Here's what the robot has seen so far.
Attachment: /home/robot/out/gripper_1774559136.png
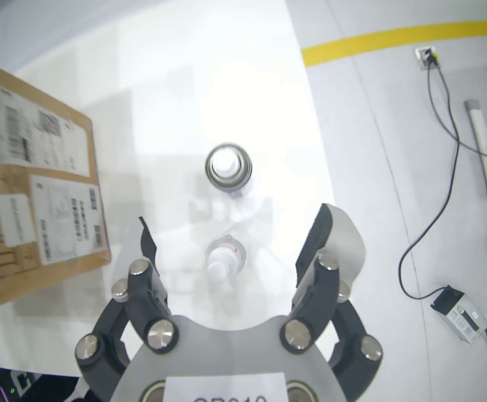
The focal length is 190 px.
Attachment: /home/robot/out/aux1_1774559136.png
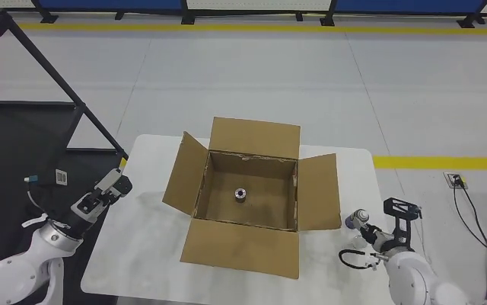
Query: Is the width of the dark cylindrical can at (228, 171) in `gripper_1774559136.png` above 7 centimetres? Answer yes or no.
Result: no
